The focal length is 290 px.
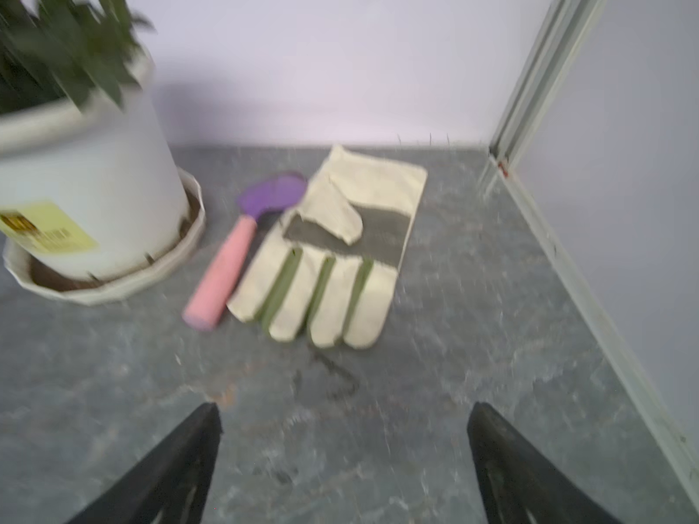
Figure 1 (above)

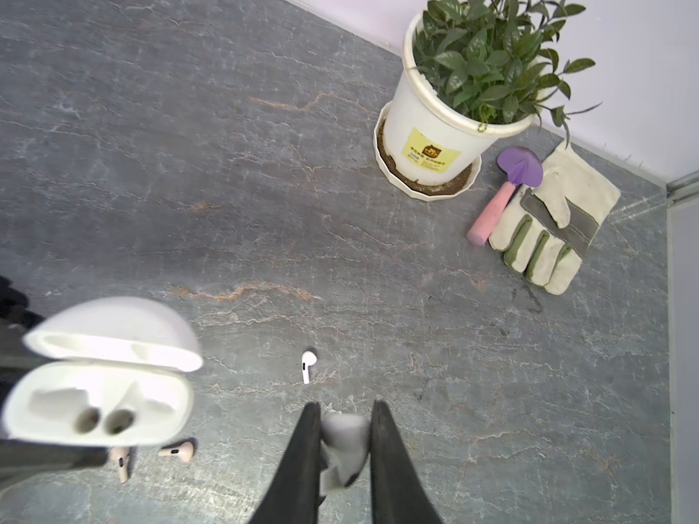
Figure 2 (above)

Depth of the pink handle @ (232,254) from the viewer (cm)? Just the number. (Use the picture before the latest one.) 26.8
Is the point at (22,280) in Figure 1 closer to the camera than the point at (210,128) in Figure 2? Yes
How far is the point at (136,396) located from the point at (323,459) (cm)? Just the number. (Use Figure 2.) 6.3
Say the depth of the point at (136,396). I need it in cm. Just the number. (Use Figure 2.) 9.2
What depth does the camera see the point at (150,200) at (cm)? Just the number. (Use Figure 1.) 24.4
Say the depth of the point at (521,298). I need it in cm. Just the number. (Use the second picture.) 42.1
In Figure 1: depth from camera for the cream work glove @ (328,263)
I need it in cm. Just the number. 27.9
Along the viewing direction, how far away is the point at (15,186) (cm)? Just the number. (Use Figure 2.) 32.3
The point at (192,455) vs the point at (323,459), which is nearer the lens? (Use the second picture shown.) point at (323,459)
